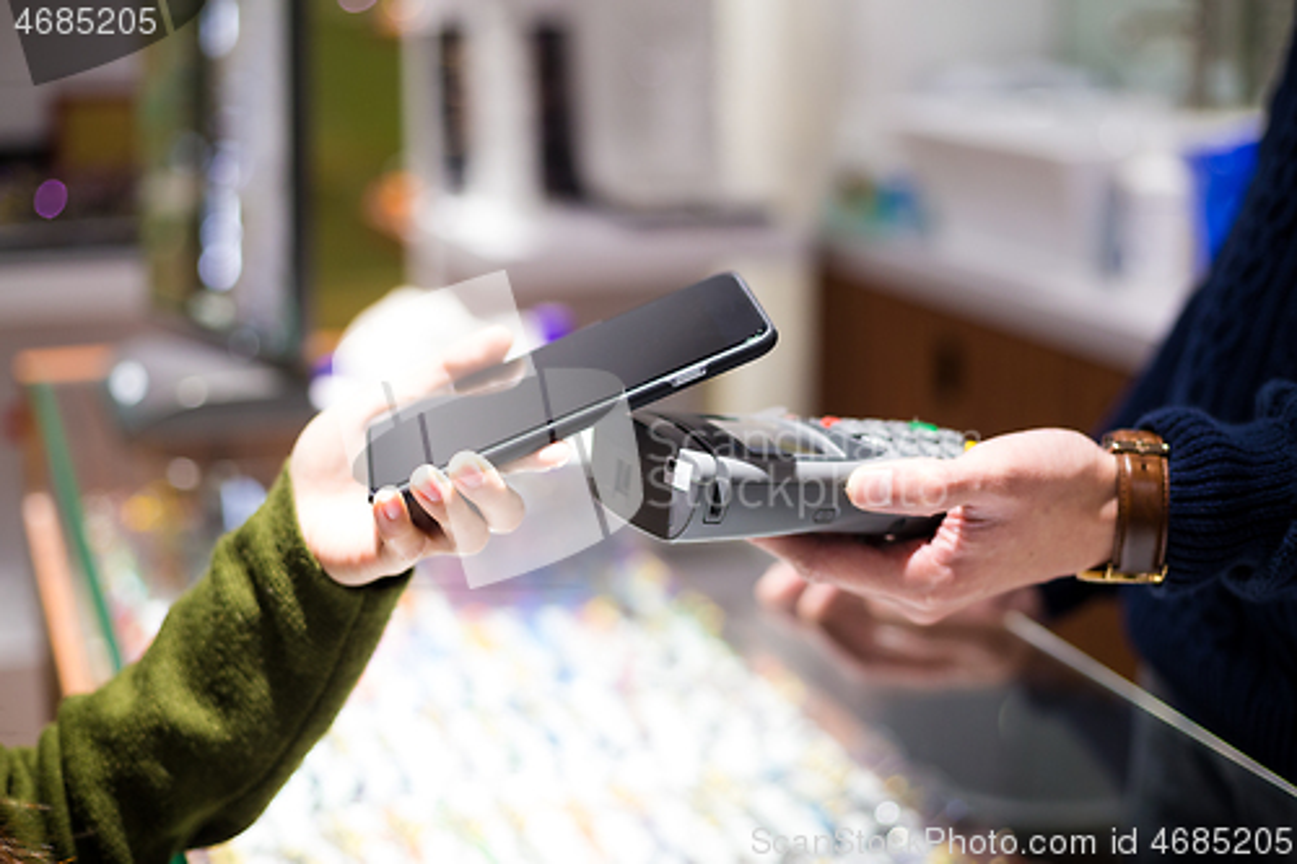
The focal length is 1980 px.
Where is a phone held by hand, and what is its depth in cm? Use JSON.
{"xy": [574, 382], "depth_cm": 69.7}
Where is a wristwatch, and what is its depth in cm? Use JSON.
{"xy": [1137, 509], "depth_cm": 71.9}
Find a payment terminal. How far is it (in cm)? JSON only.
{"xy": [763, 473], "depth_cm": 69.9}
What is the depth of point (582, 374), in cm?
69.7
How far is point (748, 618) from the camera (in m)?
1.022
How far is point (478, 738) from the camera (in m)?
0.905
